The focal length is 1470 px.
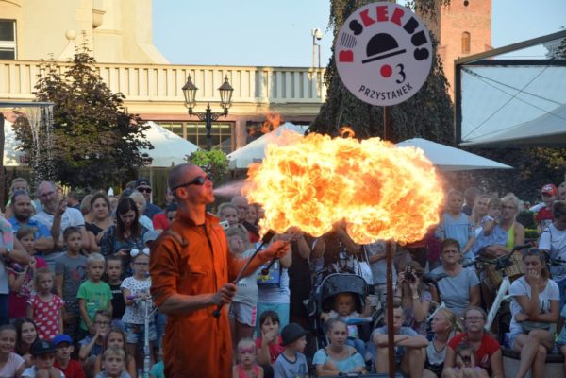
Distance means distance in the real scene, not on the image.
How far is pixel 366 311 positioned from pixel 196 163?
1242 cm

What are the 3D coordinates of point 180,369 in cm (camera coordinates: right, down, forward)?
(-60, 105, 858)

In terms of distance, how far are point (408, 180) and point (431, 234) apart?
6.30 meters

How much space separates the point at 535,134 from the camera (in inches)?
627

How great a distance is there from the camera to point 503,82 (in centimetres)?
1647

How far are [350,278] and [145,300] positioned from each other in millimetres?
1973

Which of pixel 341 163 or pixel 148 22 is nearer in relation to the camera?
pixel 341 163

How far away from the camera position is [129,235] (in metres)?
14.4

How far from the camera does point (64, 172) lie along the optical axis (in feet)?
96.9

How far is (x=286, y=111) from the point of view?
41.7m

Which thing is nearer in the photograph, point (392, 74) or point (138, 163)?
point (392, 74)

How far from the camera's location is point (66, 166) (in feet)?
96.2

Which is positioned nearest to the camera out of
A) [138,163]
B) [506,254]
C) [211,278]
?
[211,278]

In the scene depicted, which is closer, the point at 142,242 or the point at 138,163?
the point at 142,242

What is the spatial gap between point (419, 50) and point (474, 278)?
5098 mm

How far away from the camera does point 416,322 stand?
547 inches

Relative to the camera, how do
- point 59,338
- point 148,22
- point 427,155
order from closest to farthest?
point 59,338 → point 427,155 → point 148,22

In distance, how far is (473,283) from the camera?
569 inches

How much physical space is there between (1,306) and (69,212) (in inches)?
81.9

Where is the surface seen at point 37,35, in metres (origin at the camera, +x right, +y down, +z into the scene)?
(-7.16, -4.47, 42.88)

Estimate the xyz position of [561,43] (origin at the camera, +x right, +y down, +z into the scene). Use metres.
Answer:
(3.07, -1.60, 16.22)

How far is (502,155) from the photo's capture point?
5332cm

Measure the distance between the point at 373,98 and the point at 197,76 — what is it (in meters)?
31.6
